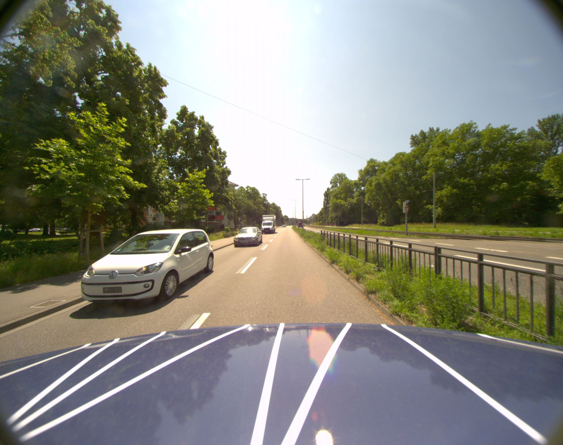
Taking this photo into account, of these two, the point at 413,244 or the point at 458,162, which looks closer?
the point at 413,244

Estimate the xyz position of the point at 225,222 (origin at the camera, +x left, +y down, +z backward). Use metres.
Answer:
(17.41, -0.55, -60.21)

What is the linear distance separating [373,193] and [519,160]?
28752 mm

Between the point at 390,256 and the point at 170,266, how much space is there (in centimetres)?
517

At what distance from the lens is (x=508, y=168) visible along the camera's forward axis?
36614 mm

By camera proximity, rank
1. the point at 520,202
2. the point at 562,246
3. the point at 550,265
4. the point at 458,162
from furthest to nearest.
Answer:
the point at 458,162
the point at 520,202
the point at 562,246
the point at 550,265

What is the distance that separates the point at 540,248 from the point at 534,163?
140 ft

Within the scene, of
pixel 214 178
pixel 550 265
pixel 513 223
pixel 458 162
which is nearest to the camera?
pixel 550 265

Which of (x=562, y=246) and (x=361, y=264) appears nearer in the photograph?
(x=361, y=264)

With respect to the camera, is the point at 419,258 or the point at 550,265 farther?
the point at 550,265

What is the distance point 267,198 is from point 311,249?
64615 mm

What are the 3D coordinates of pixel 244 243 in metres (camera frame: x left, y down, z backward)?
(2.75, 1.32, -14.18)

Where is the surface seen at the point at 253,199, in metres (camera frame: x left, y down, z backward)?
(8.33, -7.14, -55.79)

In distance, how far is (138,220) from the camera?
24640 millimetres

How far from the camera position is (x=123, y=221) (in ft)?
81.4

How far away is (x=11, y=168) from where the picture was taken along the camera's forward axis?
11.5 metres

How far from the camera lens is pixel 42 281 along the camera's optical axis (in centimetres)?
566

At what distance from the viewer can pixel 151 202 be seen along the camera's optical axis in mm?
15225

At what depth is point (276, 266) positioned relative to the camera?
7869 millimetres

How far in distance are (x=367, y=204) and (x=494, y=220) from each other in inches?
1550

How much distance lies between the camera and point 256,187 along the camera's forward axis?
6070 cm

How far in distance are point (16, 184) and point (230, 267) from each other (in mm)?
15596

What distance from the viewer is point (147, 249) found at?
567 centimetres
